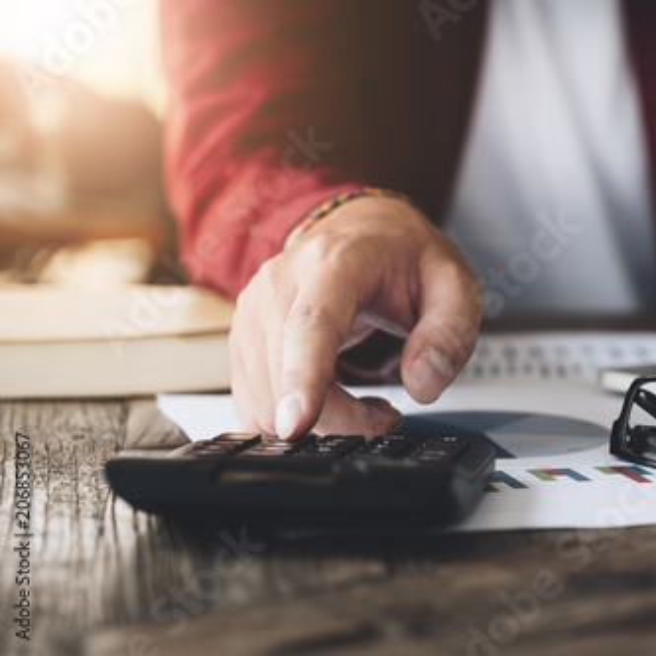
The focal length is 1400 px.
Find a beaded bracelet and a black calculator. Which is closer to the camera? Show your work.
Beaded bracelet: at (339, 201), depth ≈ 68.8 cm
Black calculator: at (310, 481), depth ≈ 44.1 cm
Comparison: 44.1 < 68.8
Closer to the camera: black calculator
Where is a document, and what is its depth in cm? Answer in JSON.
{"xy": [578, 434], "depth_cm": 61.0}
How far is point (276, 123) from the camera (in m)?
0.921
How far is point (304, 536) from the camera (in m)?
0.446
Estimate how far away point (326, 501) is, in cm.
43.9
